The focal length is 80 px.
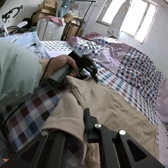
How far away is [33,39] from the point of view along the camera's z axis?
329 mm

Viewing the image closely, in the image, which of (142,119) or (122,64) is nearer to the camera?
(142,119)

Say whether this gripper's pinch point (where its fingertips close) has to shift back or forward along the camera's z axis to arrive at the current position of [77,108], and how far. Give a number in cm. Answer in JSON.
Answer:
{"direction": "back", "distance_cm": 2.2}

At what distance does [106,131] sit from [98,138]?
1.1 centimetres

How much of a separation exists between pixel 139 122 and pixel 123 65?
573 millimetres

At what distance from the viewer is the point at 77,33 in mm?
1288

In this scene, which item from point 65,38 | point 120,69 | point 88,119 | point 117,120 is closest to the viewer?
point 88,119

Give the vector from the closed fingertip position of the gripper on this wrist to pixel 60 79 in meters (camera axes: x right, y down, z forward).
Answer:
(-0.061, -0.057, 0.080)

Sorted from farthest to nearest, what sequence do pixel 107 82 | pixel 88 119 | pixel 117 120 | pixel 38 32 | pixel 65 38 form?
pixel 65 38
pixel 38 32
pixel 107 82
pixel 117 120
pixel 88 119

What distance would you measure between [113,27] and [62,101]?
132.9cm

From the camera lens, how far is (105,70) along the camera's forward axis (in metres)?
0.605

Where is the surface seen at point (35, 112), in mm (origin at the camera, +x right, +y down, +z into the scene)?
(-126, 73, 170)

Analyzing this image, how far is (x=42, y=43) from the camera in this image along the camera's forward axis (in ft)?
1.902

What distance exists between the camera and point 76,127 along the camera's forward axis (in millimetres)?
73

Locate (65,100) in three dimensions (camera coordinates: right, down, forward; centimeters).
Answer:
(-2.8, 2.5, 11.8)

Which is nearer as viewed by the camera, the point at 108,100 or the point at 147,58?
the point at 108,100

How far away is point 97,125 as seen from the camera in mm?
77

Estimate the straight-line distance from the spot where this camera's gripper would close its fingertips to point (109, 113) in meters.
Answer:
0.144

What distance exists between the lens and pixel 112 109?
252 mm

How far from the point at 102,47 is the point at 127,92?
55.3 centimetres

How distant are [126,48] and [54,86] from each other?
892 mm

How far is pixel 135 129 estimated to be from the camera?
0.211 meters

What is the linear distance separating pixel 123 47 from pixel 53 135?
0.988 meters

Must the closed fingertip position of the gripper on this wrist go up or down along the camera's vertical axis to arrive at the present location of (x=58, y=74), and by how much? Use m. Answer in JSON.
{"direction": "up", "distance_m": 0.073}

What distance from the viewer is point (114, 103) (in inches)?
11.04

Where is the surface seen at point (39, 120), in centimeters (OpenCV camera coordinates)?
(-11.0, 8.8, 16.1)

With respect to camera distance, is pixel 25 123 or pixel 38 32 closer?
pixel 25 123
